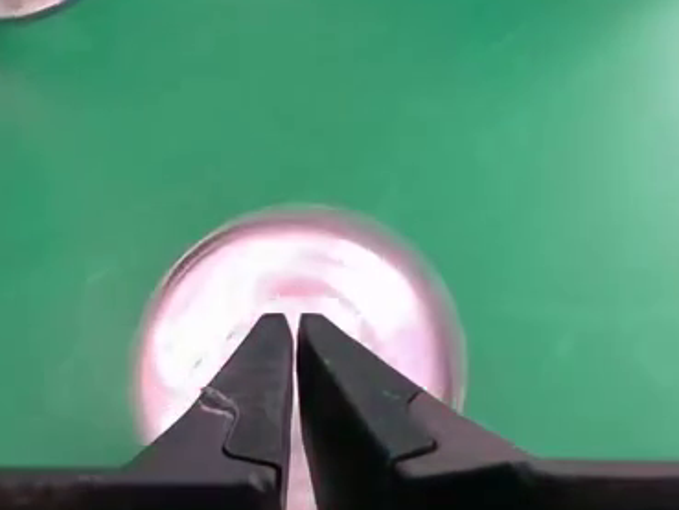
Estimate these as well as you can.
How much distance separates the camera from the spot at pixel 471,155? A rough figure will do. Use a full sentence.
Answer: The spot at pixel 471,155 appears at a camera distance of 0.22m.
What's the distance to the spot at pixel 657,350 from the camera position? A rough figure will do. Use a full sentence.
Answer: The camera sees the spot at pixel 657,350 at a depth of 0.20m.
what depth is the spot at pixel 137,41 at
A rough figure will do. Use a full sentence.
Answer: Judging by eye, the spot at pixel 137,41 is 0.23m from the camera.
Give me the range from the camera to the spot at pixel 565,231. A rough figure will do. Use a full sentence.
Answer: The picture puts the spot at pixel 565,231 at a depth of 0.22m.
The spot at pixel 501,24 vs the spot at pixel 608,369: how much deeper into the scene is the first? A rough figure will do. Use a full sentence.
Answer: Measured from the camera, the spot at pixel 501,24 sits behind the spot at pixel 608,369 by 0.04m.
Please report the distance between the lens and the spot at pixel 597,337. A rough figure will do. Use a full sentence.
Answer: In this image, the depth of the spot at pixel 597,337 is roughly 0.20m.
